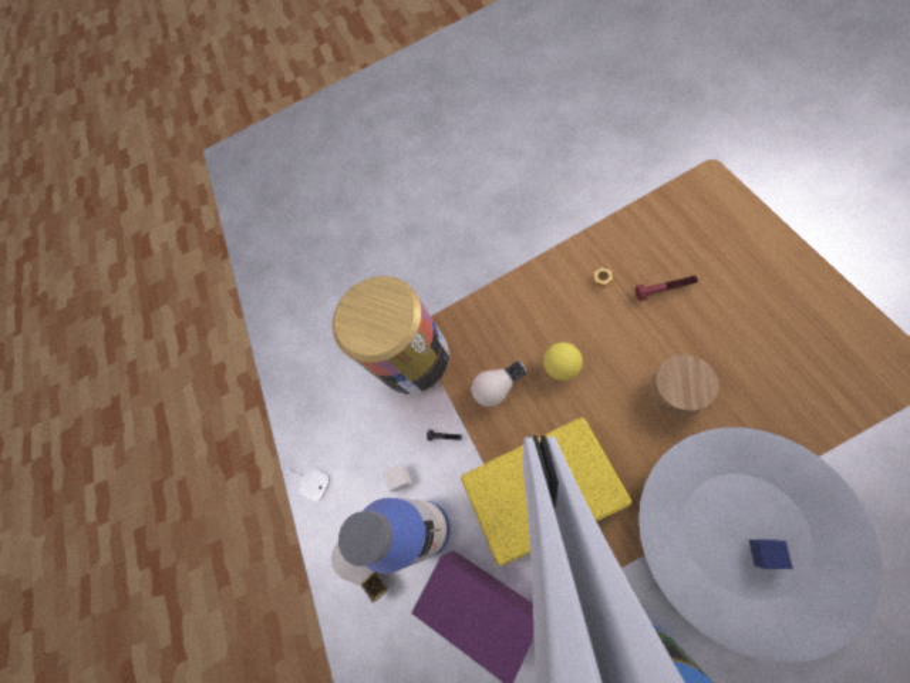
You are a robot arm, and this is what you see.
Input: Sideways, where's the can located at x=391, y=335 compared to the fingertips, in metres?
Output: 0.070 m to the left.
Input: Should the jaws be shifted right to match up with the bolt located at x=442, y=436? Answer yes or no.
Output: No.
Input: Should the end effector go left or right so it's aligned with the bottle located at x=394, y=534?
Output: Left.
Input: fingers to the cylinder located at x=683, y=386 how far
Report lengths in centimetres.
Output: Around 28.3 cm.
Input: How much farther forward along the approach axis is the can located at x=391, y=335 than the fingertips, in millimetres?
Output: Around 203 mm.
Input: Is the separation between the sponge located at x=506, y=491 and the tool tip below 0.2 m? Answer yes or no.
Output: No.
